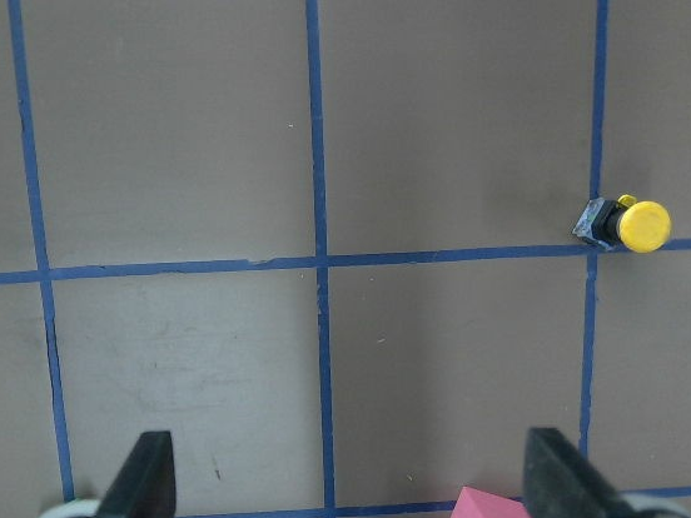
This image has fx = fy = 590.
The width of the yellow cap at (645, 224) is 3.8 cm.
